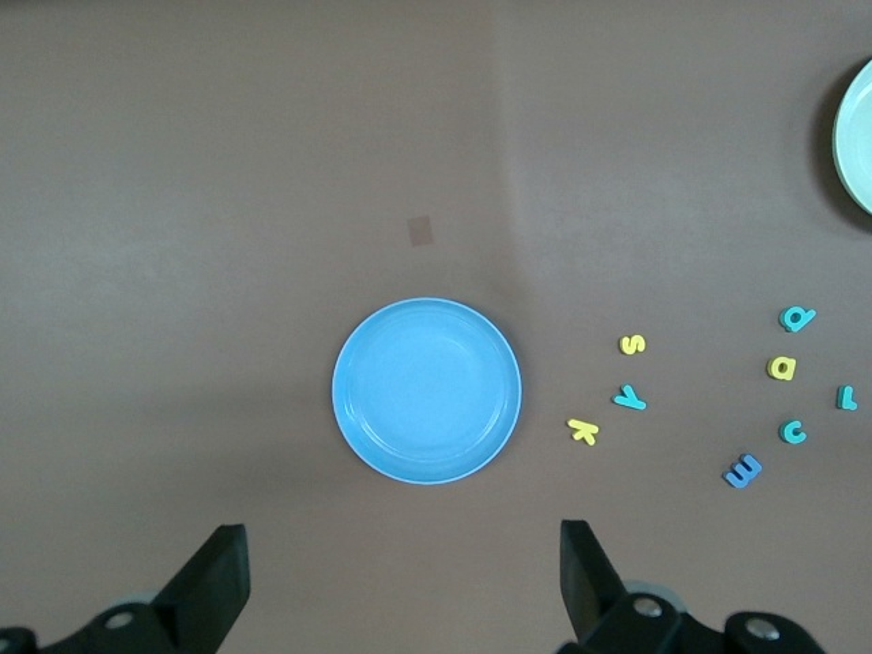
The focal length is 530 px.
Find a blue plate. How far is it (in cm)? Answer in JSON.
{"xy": [425, 375], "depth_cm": 56.7}
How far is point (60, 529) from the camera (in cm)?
58.6
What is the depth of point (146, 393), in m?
0.575
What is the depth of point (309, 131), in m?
0.555
